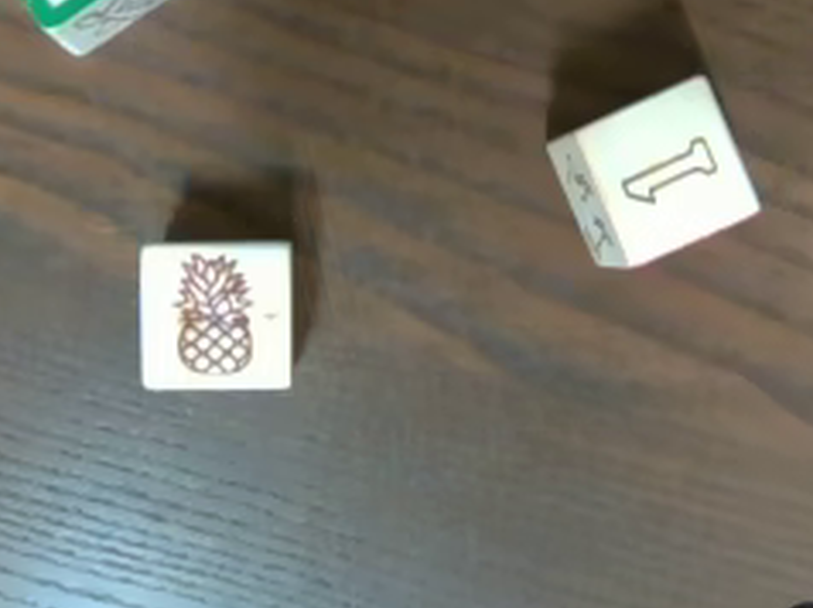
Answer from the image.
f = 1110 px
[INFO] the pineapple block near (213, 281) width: 3 centimetres
